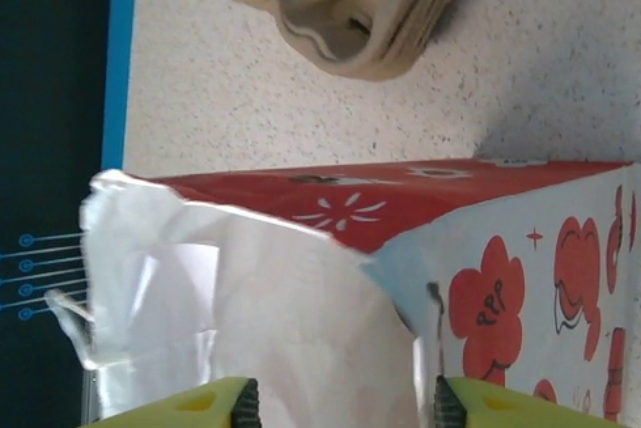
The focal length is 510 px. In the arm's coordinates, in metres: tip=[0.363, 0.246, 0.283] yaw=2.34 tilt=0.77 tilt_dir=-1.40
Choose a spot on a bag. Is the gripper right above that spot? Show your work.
Bag: pixel (467, 220)
Spot straight below the gripper: (555, 288)
Offset right in the picture ≈ 0.004 m
Offset up in the picture ≈ 0.030 m
Picture right, in the arm's axes = (cos(yaw), sin(yaw)) = (cos(2.34), sin(2.34)) = (-0.696, 0.718)
Picture up, in the arm's axes = (-sin(yaw), cos(yaw)) = (-0.718, -0.696)
Move = offset right × picture right + offset up × picture up = 0.004 × (-0.696, 0.718) + 0.030 × (-0.718, -0.696) = (-0.024, -0.018) m
Target = tip + move = (0.363, 0.246) + (-0.024, -0.018) = (0.339, 0.228) m
Distance to move = √((-0.024)² + (-0.018)²) = 0.030 m
Lined up (within 0.02 m)? 0.030 ≥ 0.02, so no
